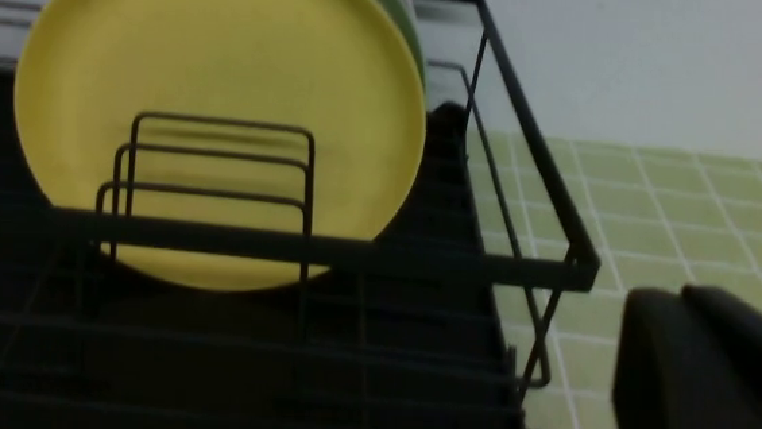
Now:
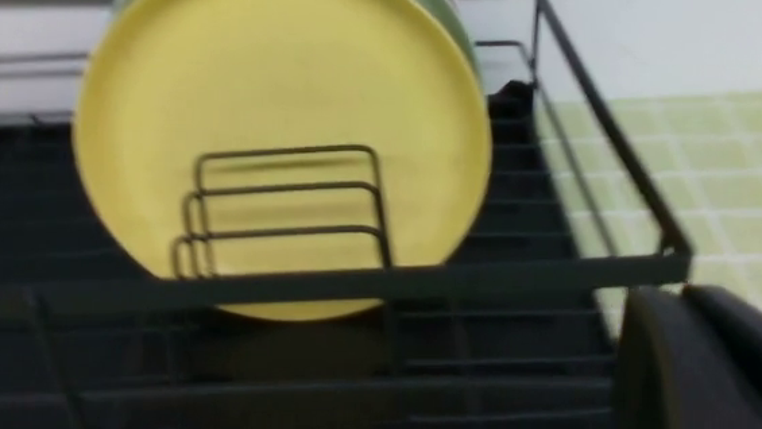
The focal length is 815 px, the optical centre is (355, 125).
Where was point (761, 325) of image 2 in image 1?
on the gripper
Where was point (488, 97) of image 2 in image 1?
[427, 110]
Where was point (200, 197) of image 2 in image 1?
[133, 150]
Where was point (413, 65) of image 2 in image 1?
[362, 61]
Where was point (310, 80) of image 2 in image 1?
[263, 58]
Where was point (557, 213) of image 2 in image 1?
[471, 229]
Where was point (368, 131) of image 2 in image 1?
[309, 117]
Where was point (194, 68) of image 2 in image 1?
[153, 26]
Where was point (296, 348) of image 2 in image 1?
[202, 315]
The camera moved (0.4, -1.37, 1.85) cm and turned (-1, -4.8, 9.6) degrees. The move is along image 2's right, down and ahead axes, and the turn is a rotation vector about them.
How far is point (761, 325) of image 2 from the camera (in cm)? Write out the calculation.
Same point in image 1: it moves with the camera, so can't triangulate
Estimated depth ≈ 10.1 cm
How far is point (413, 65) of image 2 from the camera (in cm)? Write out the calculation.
Same point in image 1: (362, 61)
Lens distortion: small
With the camera's turn undone = (362, 61) rotated by (1, 4.8, -9.6) degrees = (418, 40)
Parallax in y = 40 − 65 = -25 px
Pixels from centre = 40 − 125 = -85 px
Depth = (focal length × move down − pixels from centre × move ahead) ÷ parallax = (815 × (-1.37) − (-85) × 1.85) ÷ (-25) = (-1116.55 − (-157.25)) ÷ (-25) = -959.3 ÷ (-25) = 38.4 cm
